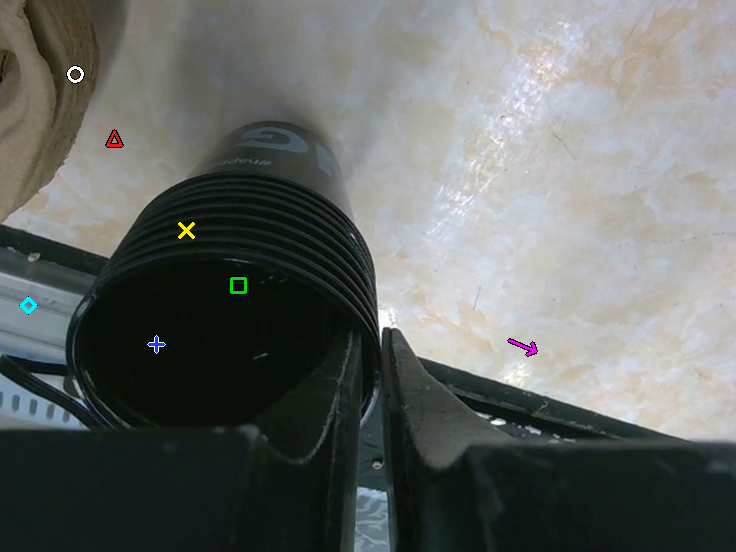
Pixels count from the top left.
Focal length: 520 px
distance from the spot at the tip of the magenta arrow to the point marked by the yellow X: 27 centimetres
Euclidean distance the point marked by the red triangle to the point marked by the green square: 11 centimetres
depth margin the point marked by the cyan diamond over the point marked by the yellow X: 17 centimetres
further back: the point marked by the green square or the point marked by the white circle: The point marked by the green square
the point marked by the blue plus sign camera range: 18 centimetres
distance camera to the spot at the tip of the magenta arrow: 35 centimetres
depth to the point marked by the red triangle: 25 centimetres
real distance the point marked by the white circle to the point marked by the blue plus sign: 9 centimetres
